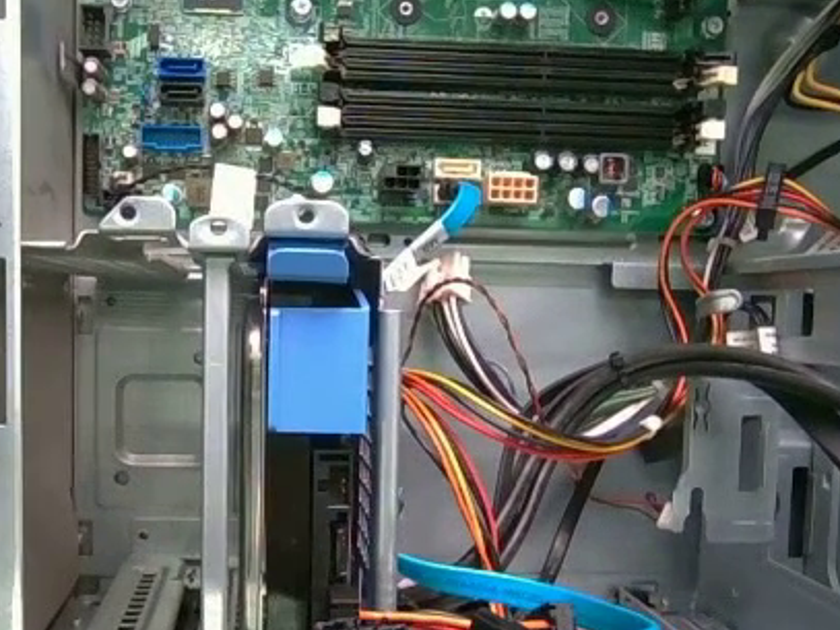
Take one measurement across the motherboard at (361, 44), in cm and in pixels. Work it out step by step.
Physical size ~ 24.2 cm
Endpoints: (79, 41), (721, 49)
Size in pixels = sqrt((721 - 79)**2 + (49 - 41)**2) = 642 px
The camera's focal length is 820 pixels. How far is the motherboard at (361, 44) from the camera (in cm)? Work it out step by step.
Distance from the camera = focal length * physical size / size in pixels = 820 * 24.2 / 642 = 30.9 cm
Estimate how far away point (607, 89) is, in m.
0.305
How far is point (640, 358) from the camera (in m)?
0.271
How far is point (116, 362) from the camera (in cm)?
32.0
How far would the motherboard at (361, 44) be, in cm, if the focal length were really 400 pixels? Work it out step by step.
Distance from the camera = focal length * physical size / size in pixels = 400 * 24.2 / 642 = 15.1 cm
